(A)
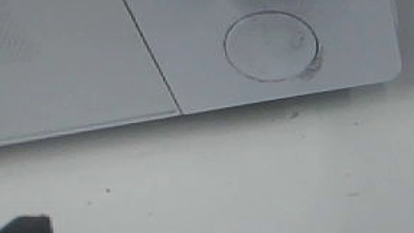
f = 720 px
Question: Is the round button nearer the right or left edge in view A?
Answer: Right

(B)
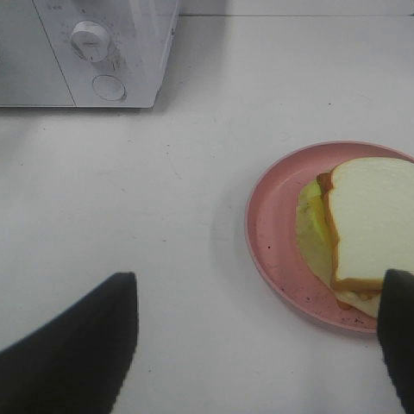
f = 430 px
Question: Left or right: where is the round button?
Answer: Left

